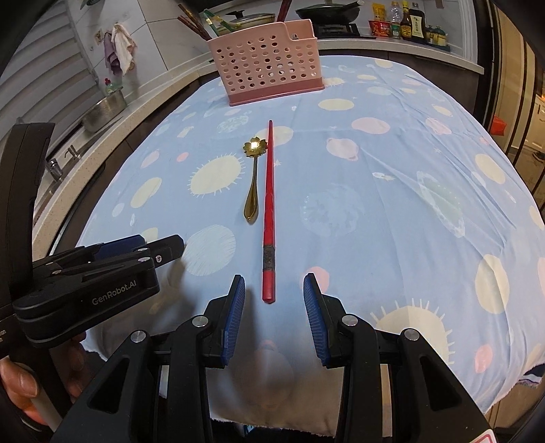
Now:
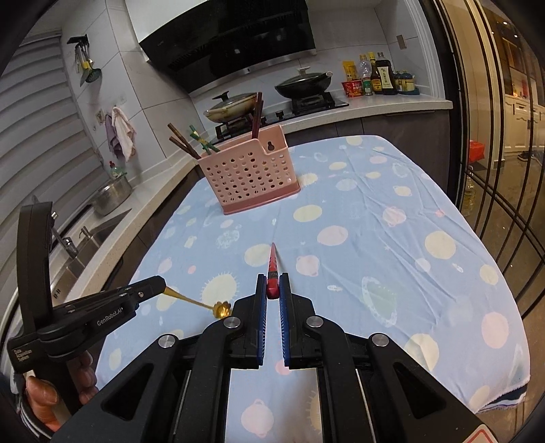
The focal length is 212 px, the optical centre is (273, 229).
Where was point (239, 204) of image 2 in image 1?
[250, 94]
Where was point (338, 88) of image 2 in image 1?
[363, 26]
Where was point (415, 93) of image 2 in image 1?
[446, 49]
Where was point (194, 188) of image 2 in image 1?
[196, 92]
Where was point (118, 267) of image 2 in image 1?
[98, 174]
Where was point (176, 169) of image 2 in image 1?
[177, 78]
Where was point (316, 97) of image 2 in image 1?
[340, 27]
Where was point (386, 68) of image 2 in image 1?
[419, 18]
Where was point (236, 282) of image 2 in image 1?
[240, 163]
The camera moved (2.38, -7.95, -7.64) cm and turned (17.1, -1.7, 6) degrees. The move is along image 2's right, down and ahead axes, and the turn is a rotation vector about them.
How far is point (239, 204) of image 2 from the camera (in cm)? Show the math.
Match in image 1: (250, 94)
Lens distortion: too large to triangulate
Depth by eye ≈ 46.5 cm
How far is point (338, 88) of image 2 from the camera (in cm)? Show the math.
Match in image 1: (363, 26)
Lens distortion: too large to triangulate
Depth by eye ≈ 112.6 cm
